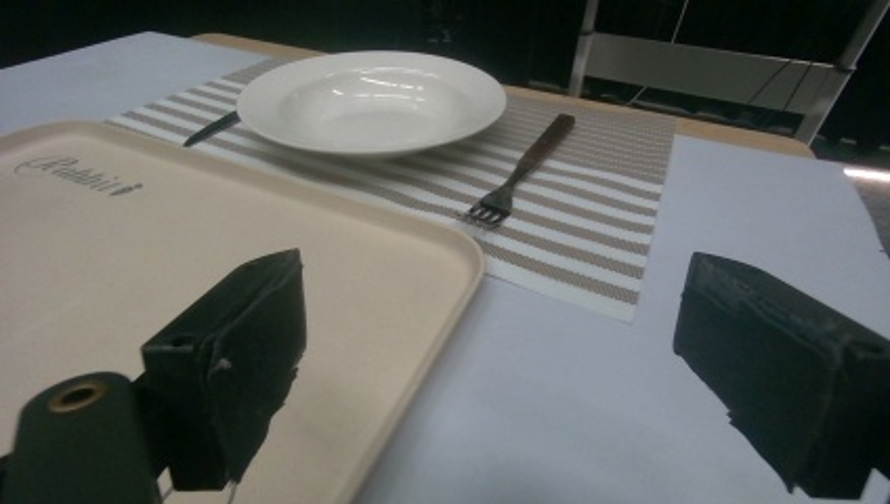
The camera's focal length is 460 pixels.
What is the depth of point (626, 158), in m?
0.369
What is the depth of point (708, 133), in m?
0.455
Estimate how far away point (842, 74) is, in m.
1.303
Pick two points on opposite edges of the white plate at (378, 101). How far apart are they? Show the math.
True size ≈ 20.5 cm
Opposite edges: (238, 103), (504, 103)
Size in pixels = 504 − 238 = 266 px
